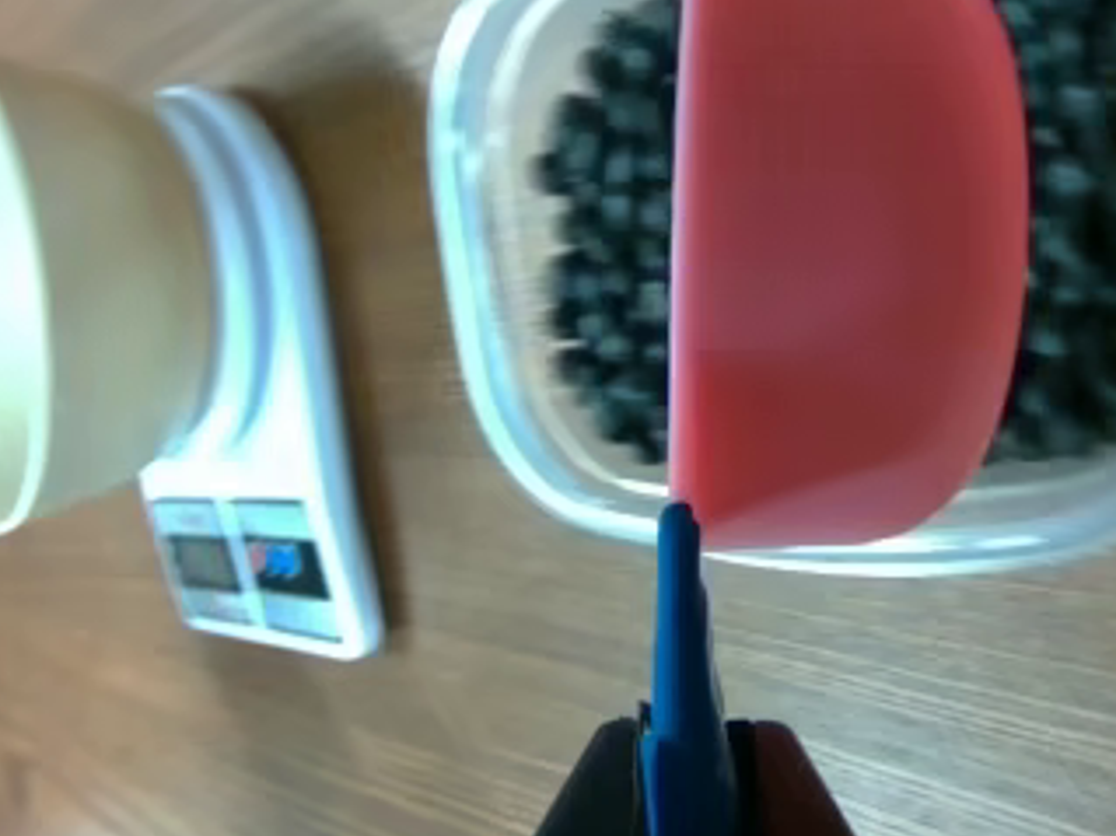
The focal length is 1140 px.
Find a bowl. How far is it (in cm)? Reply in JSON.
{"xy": [40, 236], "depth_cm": 32.8}
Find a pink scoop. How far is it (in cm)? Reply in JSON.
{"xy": [802, 264], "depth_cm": 11.2}
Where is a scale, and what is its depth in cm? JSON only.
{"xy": [250, 491], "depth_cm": 43.1}
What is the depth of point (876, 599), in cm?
26.9
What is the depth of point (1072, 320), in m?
0.167
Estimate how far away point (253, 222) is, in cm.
39.3
